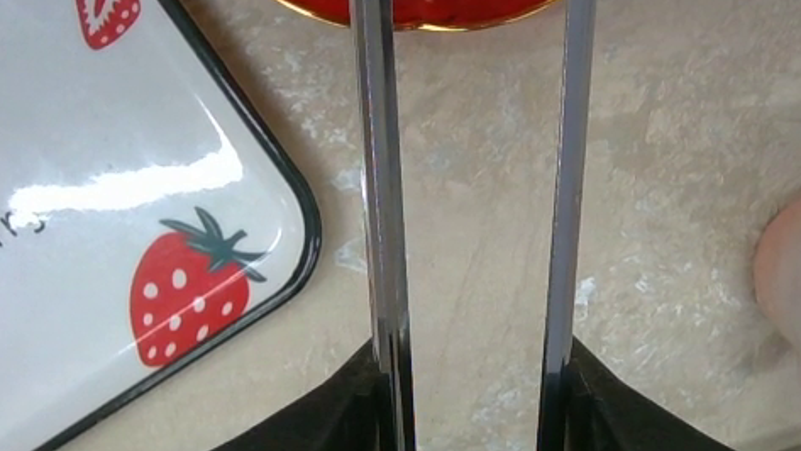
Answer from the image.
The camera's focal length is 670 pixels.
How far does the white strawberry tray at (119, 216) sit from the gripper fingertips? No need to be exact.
25 cm.
